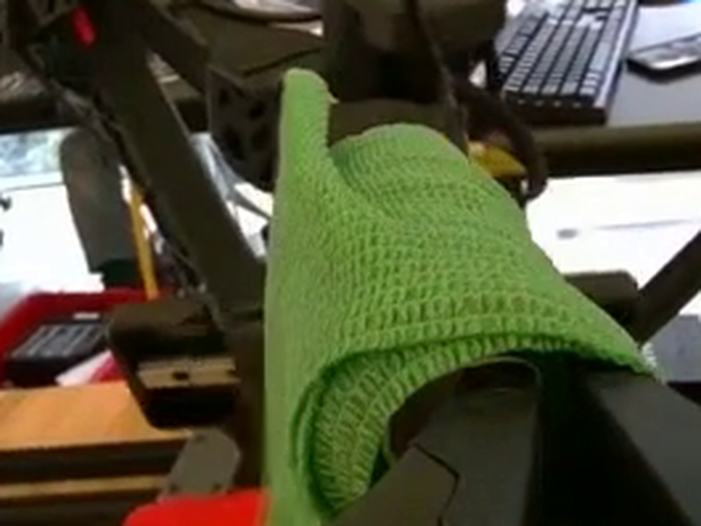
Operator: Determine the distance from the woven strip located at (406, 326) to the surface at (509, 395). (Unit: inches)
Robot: 0.7
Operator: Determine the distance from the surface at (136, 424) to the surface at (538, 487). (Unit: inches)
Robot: 28.3
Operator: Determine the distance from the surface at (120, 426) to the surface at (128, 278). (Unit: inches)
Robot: 81.2
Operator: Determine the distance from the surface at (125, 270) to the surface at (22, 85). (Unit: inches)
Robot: 35.8
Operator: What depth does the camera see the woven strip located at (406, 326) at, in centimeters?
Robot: 10.0
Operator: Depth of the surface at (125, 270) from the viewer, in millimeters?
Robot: 2758
